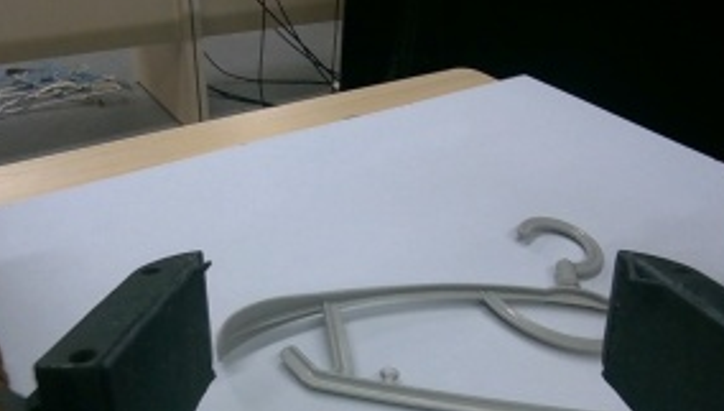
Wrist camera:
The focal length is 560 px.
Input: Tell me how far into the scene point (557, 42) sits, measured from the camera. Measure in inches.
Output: 45.8
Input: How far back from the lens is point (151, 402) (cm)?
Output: 7.5
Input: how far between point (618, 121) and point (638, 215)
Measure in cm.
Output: 19.6
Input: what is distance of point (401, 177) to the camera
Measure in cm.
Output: 48.9
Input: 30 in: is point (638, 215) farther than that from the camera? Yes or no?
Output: no
